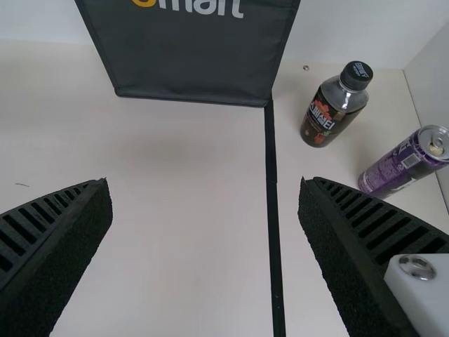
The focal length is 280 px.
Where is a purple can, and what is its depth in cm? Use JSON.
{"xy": [421, 154], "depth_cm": 35.0}
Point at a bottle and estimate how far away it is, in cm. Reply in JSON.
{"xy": [342, 96], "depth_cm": 40.1}
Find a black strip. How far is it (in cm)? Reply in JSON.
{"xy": [270, 144], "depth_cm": 50.8}
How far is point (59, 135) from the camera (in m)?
0.483
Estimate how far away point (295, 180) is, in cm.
48.1
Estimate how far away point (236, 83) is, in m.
0.491
